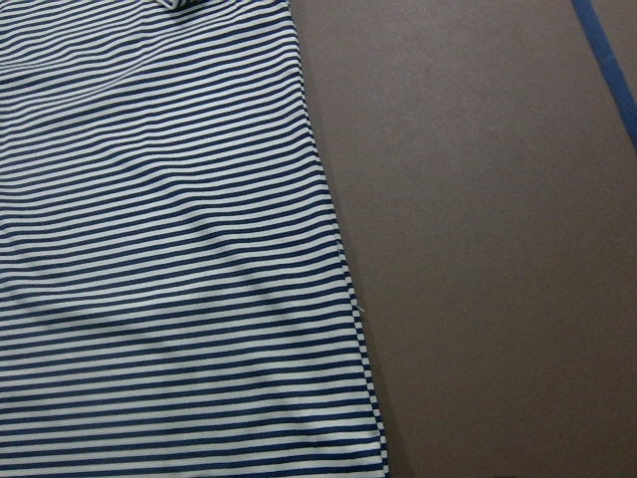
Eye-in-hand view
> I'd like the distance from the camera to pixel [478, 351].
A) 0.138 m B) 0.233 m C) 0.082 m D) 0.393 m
B) 0.233 m
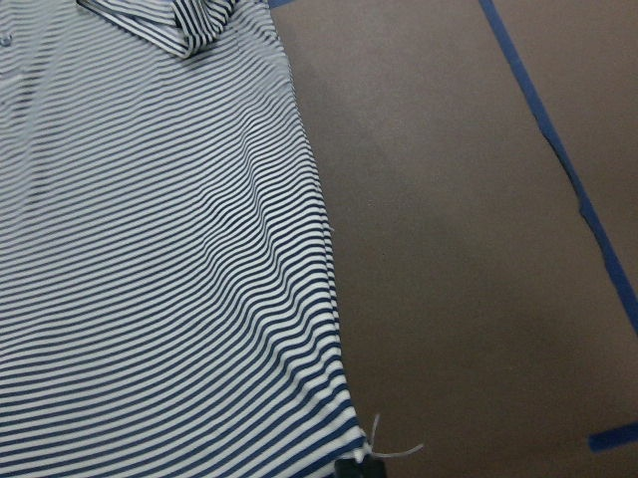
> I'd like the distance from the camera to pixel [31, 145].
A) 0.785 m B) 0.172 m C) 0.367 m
C) 0.367 m
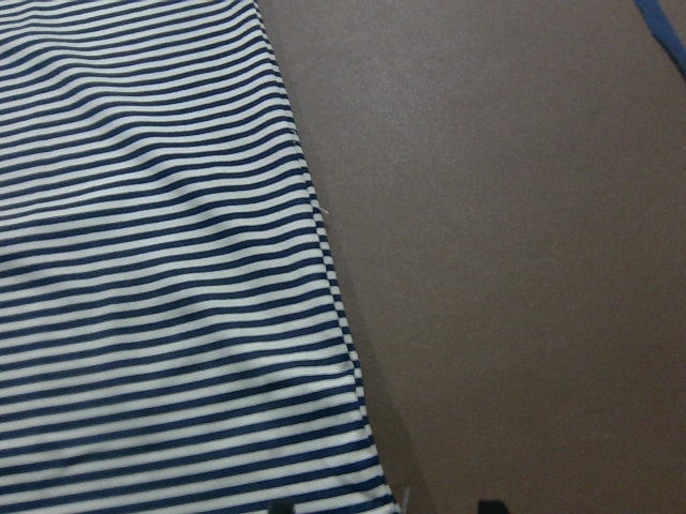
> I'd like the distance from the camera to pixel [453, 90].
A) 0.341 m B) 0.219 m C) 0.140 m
B) 0.219 m
